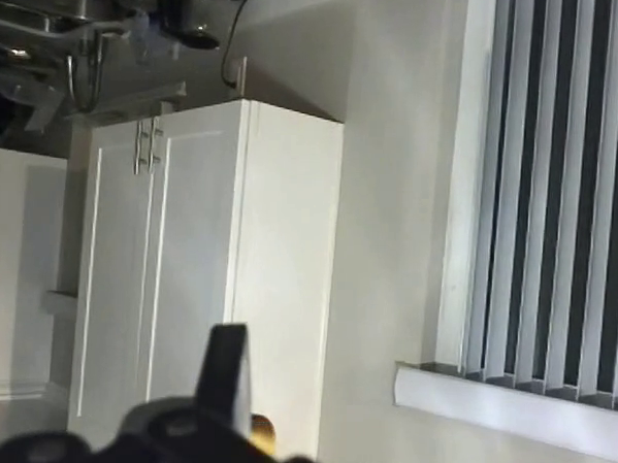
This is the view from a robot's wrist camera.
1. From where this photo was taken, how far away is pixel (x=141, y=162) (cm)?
roughly 240.6 cm
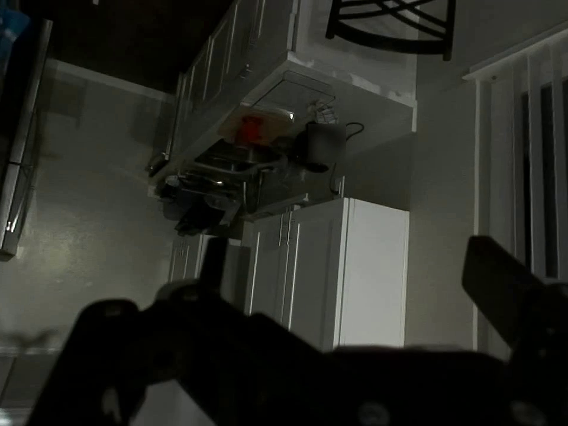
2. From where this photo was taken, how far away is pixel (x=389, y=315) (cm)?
roughly 183.5 cm
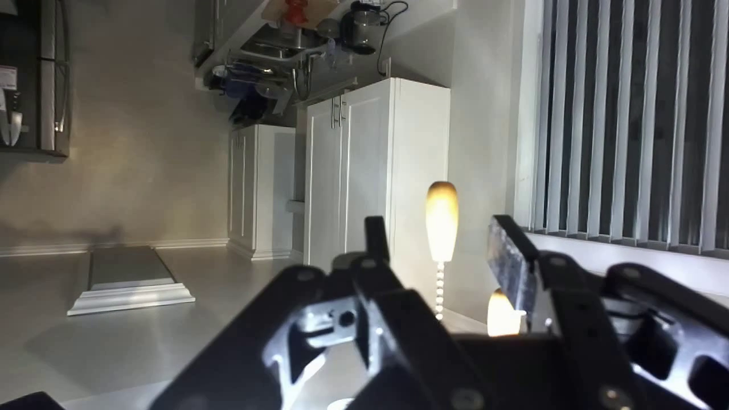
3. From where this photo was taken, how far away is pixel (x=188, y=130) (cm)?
roughly 342.0 cm
